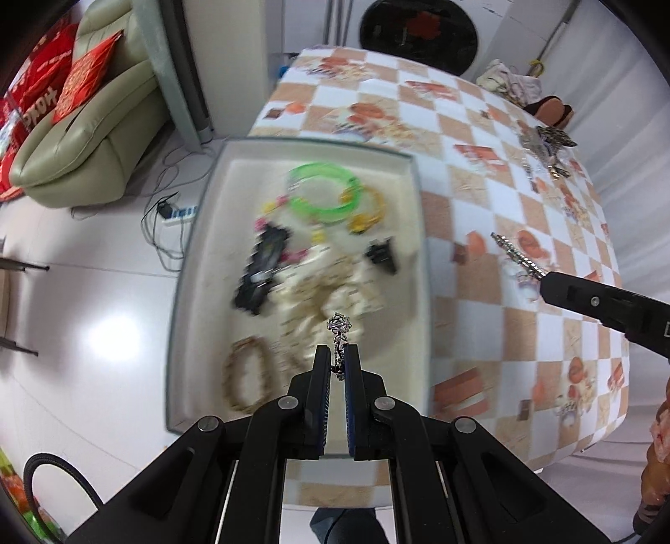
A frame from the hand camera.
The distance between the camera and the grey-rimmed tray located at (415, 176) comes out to 9.7 inches.
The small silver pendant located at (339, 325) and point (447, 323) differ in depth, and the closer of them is the small silver pendant located at (339, 325).
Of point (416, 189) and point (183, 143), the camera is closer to point (416, 189).
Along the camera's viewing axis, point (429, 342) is 7.9 inches out.
